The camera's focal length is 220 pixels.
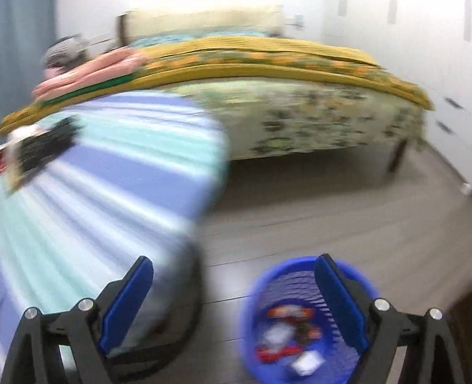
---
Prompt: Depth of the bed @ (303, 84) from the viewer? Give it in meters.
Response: around 0.597 m

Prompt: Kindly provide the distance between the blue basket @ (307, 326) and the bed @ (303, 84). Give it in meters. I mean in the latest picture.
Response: around 0.673 m

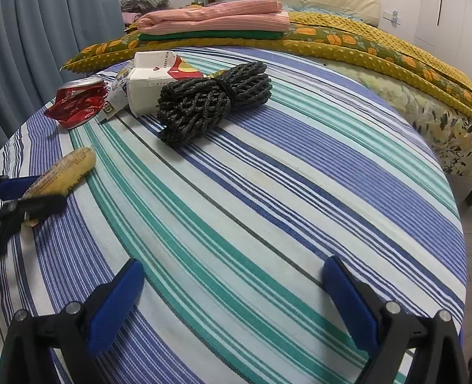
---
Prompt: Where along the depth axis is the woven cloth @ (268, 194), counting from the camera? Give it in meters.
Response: around 0.145 m

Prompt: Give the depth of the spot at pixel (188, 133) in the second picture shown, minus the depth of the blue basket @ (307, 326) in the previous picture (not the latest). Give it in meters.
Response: -0.270 m

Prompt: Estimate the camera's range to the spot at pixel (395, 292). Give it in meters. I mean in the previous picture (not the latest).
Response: around 0.525 m

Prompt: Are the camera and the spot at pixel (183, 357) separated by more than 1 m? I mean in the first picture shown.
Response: no

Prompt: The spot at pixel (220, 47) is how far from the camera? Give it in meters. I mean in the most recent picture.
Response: around 0.412 m

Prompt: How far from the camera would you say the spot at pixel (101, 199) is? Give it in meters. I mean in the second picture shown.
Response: around 0.142 m

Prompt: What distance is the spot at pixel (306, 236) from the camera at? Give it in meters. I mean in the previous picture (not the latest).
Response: around 0.709 m

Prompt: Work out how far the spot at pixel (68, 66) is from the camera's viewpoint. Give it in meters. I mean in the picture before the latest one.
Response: around 1.511 m

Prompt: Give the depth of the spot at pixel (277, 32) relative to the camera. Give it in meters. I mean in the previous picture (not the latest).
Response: around 1.949 m

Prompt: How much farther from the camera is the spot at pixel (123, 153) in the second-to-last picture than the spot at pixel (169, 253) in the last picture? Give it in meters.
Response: 0.134 m

